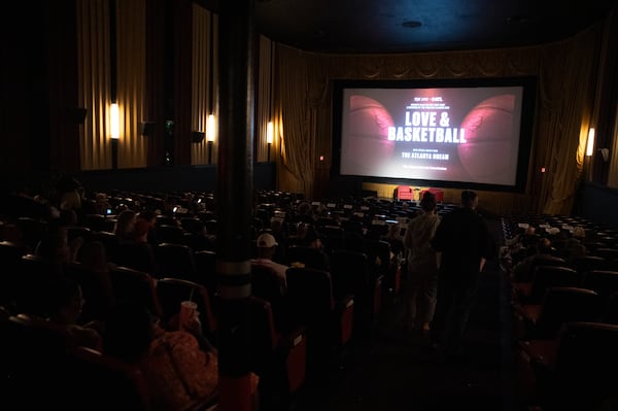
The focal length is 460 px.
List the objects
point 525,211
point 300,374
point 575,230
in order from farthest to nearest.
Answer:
point 525,211 > point 575,230 > point 300,374

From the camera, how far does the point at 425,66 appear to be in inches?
650

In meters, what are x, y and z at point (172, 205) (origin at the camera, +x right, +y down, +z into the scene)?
(-2.48, 0.00, 8.43)

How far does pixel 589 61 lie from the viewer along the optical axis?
1304 cm

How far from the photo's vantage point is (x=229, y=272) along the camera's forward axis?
74.5 inches

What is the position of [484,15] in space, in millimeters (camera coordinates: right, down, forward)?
(4601, -4965, 12141)

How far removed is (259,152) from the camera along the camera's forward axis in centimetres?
1639

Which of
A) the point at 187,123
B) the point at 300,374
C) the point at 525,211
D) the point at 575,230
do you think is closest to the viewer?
the point at 300,374

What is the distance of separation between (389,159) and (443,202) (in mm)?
2495

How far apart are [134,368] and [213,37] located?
13.5 m

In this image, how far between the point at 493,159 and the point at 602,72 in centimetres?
426

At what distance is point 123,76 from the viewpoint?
1080cm

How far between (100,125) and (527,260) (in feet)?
29.9

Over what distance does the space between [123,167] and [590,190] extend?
12109 millimetres

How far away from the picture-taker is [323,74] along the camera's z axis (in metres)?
17.9

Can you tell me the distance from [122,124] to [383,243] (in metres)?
7.91

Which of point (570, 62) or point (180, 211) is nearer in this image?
point (180, 211)

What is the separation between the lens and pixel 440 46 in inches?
623

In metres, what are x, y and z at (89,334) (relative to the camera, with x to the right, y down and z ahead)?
(-1.09, 0.64, 2.30)

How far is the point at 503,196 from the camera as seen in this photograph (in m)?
15.8

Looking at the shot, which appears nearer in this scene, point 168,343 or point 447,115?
point 168,343

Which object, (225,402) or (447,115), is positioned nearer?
(225,402)

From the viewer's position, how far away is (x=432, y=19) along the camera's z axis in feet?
41.6
